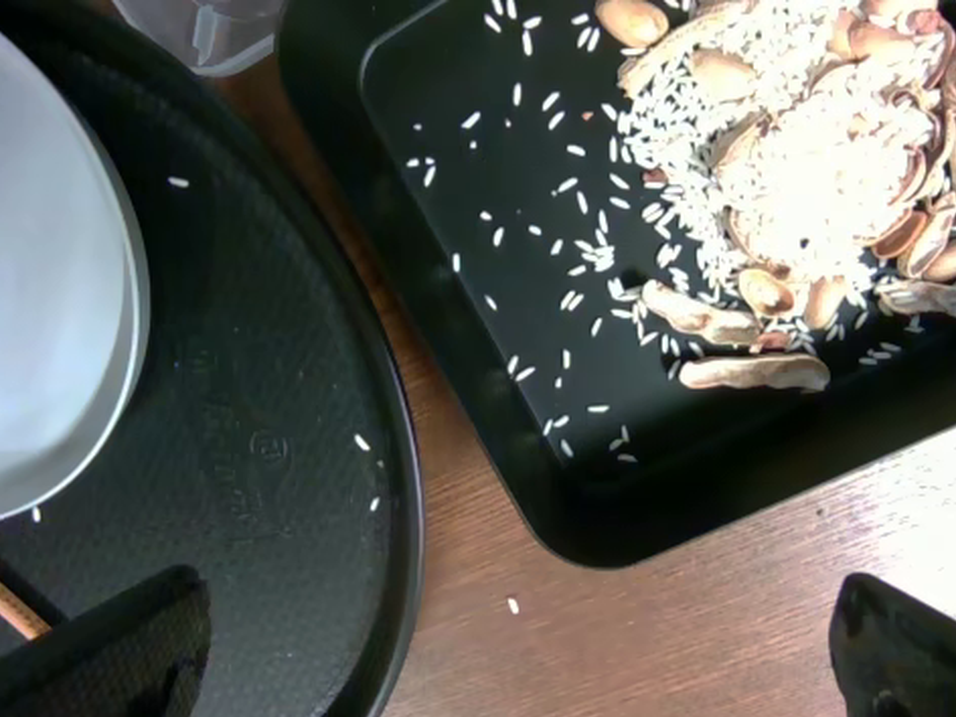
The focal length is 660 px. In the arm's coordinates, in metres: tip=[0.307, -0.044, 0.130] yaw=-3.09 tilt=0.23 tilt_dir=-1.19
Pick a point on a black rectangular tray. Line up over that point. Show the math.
Black rectangular tray: at (393, 63)
Spot straight below the gripper: (549, 384)
Error right in the picture: about -0.050 m
Error up in the picture: about 0.104 m
Picture right, in the arm's axes = (cos(yaw), sin(yaw)) = (cos(-3.09), sin(-3.09)) = (-0.999, -0.052)
Picture up, in the arm's axes = (-sin(yaw), cos(yaw)) = (0.052, -0.999)
Move = error right * picture right + error up * picture up = -0.050 * (-0.999, -0.052) + 0.104 * (0.052, -0.999) = (0.055, -0.101) m
Target = tip + move = (0.307, -0.044) + (0.055, -0.101) = (0.362, -0.145) m
Distance to move = sqrt(0.055^2 + (-0.101)^2) = 0.115 m
Lined up before moving (within 0.02 m)? 0.115 >= 0.02, so no
